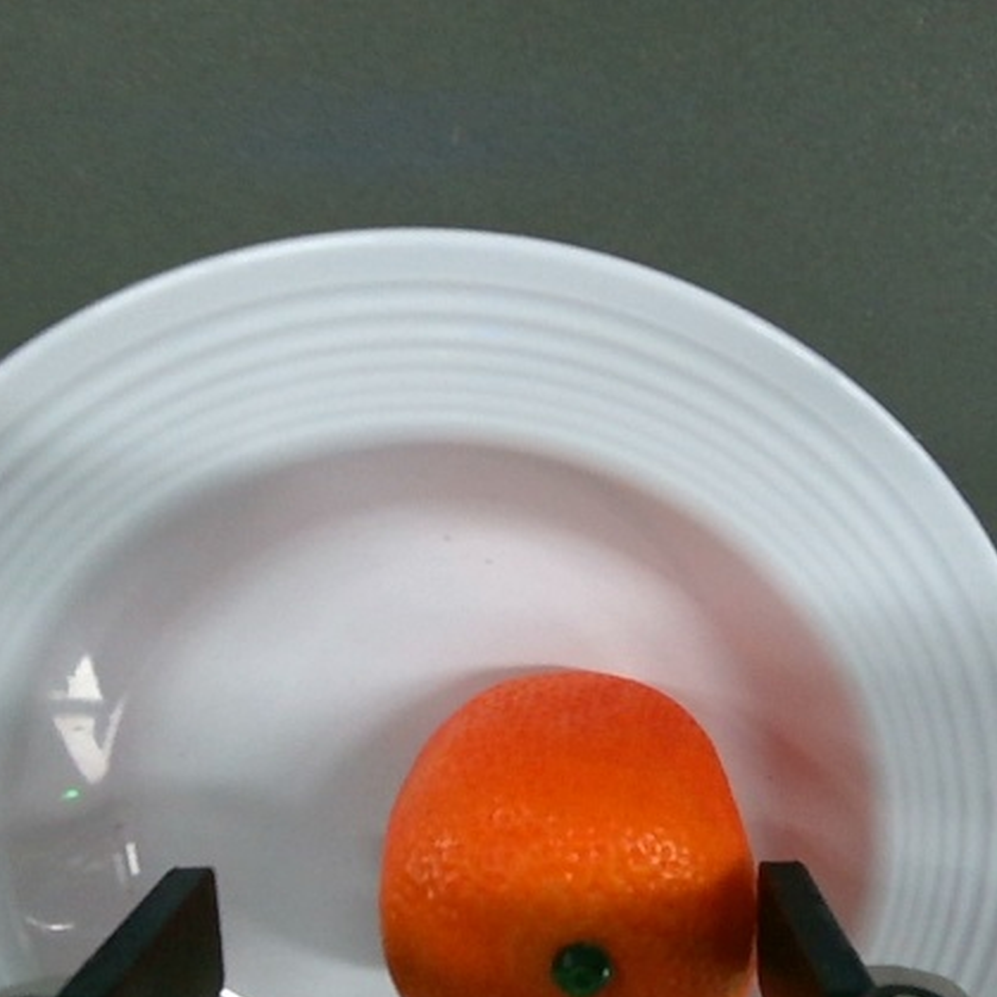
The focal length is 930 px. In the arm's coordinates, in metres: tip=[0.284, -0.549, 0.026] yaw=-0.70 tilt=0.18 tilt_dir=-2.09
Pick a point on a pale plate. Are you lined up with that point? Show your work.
Pale plate: at (446, 350)
Spot straight below the gripper: (491, 925)
Offset right in the image: about -0.004 m
Offset up in the image: about 0.099 m
Image right, in the arm's axes = (cos(yaw), sin(yaw)) = (cos(-0.70), sin(-0.70)) = (0.765, -0.644)
Image up, in the arm's axes = (-sin(yaw), cos(yaw)) = (0.644, 0.765)
Move = offset right * image right + offset up * image up = -0.004 * (0.765, -0.644) + 0.099 * (0.644, 0.765) = (0.061, 0.078) m
New position = tip + move = (0.284, -0.549) + (0.061, 0.078) = (0.345, -0.471) m
Distance to move = sqrt(0.061^2 + 0.078^2) = 0.099 m
Lined up (within 0.02 m)? 0.099 >= 0.02, so no
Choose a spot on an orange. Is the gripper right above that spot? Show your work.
Orange: at (567, 912)
Spot straight below the gripper: (491, 925)
Offset right in the image: about 0.012 m
Offset up in the image: about 0.021 m
Image right, in the arm's axes = (cos(yaw), sin(yaw)) = (cos(-0.70), sin(-0.70)) = (0.765, -0.644)
Image up, in the arm's axes = (-sin(yaw), cos(yaw)) = (0.644, 0.765)
Move = offset right * image right + offset up * image up = 0.012 * (0.765, -0.644) + 0.021 * (0.644, 0.765) = (0.023, 0.008) m
New position = tip + move = (0.284, -0.549) + (0.023, 0.008) = (0.307, -0.541) m
Distance to move = sqrt(0.023^2 + 0.008^2) = 0.024 m
Lined up (within 0.02 m)? 0.024 >= 0.02, so no
